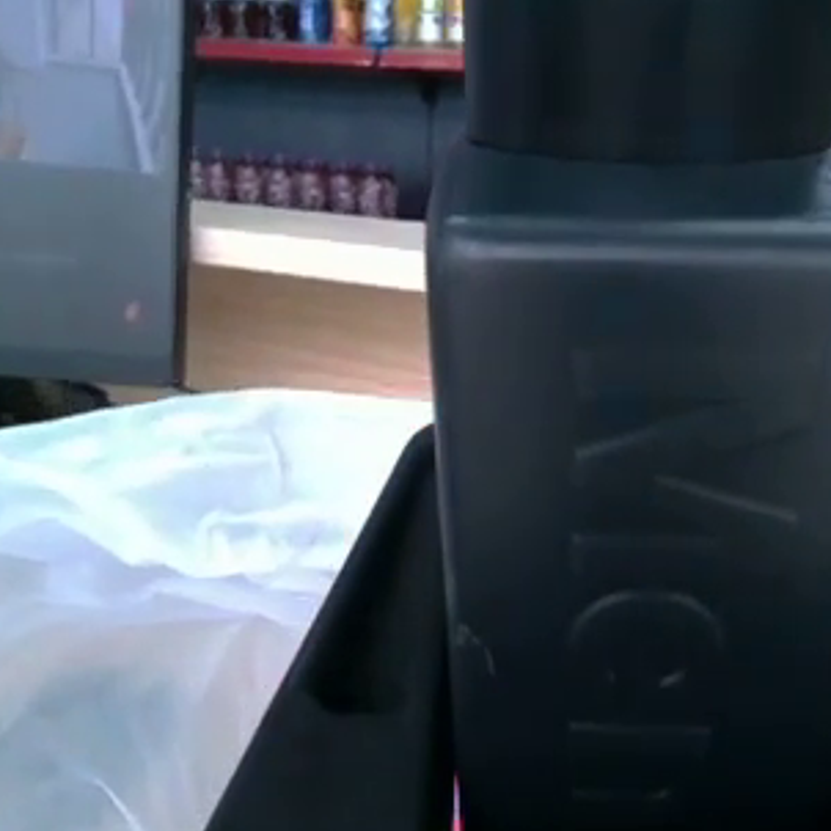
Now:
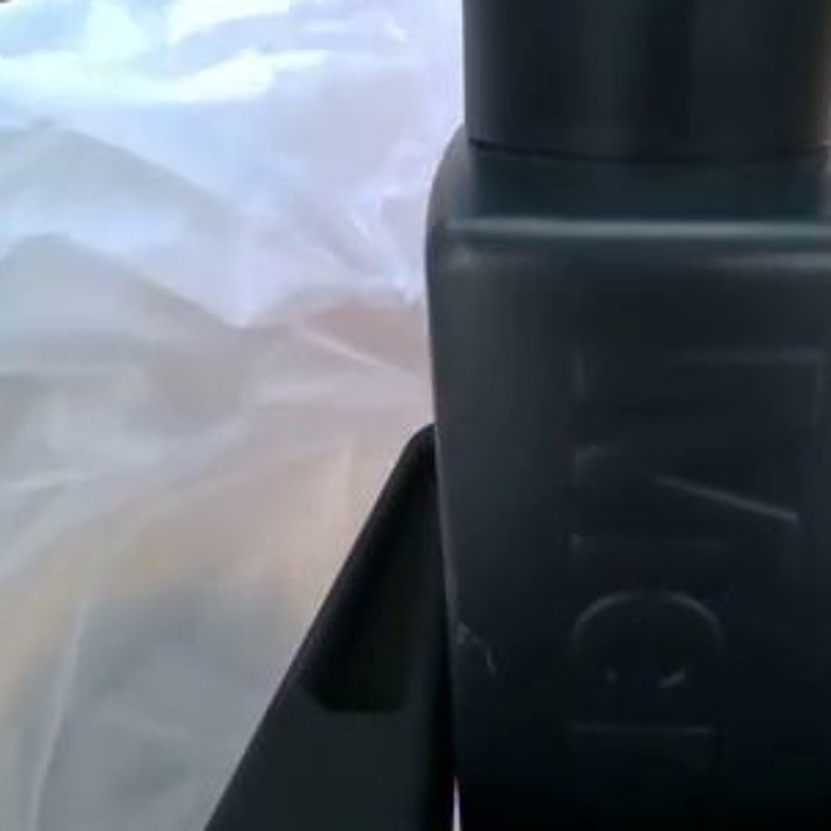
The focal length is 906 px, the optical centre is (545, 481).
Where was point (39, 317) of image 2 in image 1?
[55, 553]
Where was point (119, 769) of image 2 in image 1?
[37, 760]
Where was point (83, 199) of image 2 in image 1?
[82, 519]
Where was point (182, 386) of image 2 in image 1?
[115, 589]
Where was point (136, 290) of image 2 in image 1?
[96, 553]
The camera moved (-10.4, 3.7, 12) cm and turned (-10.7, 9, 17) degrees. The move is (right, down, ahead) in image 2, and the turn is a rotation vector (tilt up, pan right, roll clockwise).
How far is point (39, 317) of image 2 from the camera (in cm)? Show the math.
Match in image 1: (55, 553)
Lens distortion: small
With the camera's turn undone = (55, 553) rotated by (10.7, -9, -17) degrees = (-115, 560)
Parallax in y = 560 - 317 = 243 px
Pixels from centre = 560 - 481 = 79 px
Depth = (focal length * move down - pixels from centre * move ahead) / parallax = (906 * 3.7 - 79 * 12) / 243 = (3352.2 - 948) / 243 = 2404.2 / 243 = 9.9 cm
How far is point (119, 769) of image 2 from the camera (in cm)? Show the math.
Match in image 1: (37, 760)
Lens distortion: small
With the camera's turn undone = (37, 760) rotated by (10.7, -9, -17) degrees = (-43, 764)
Parallax in x = -43 - 119 = -162 px
Pixels from centre = -43 - 545 = -588 px
Depth = (focal length * move right - pixels from centre * move ahead) / parallax = (906 * (-10.4) - (-588) * 12) / (-162) = (-9422.4 - (-7056)) / (-162) = -2366.4 / (-162) = 14.6 cm
